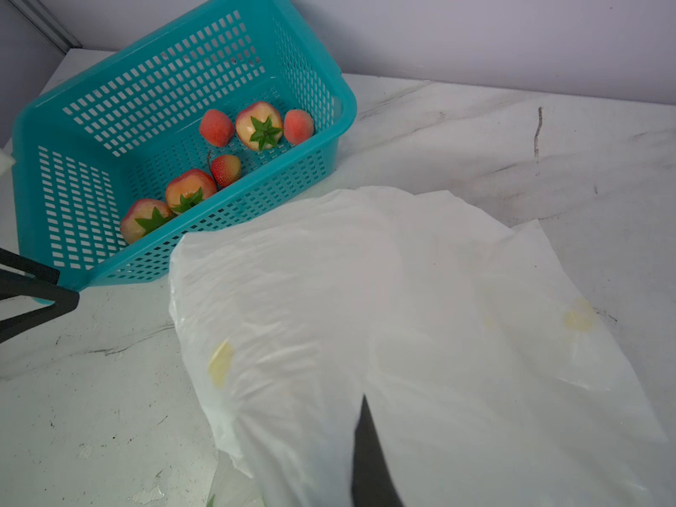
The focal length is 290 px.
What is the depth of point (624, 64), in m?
0.33
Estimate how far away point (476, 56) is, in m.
0.37
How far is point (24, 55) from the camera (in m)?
0.52
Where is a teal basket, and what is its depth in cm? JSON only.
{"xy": [107, 138], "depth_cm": 38.5}
